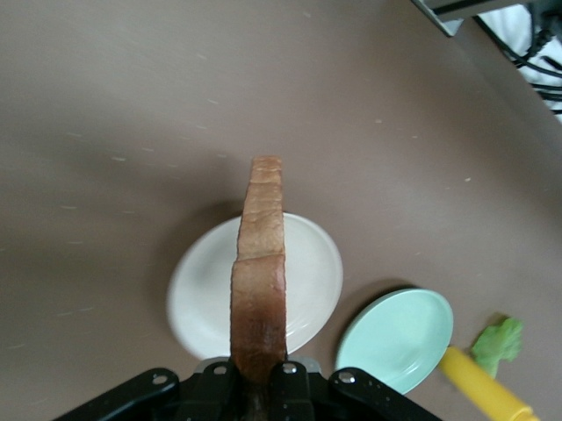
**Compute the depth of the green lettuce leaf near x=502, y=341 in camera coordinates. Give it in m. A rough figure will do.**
0.62

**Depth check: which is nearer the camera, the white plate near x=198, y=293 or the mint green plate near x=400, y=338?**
white plate

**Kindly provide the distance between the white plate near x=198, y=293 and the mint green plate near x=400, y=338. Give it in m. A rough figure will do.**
0.34

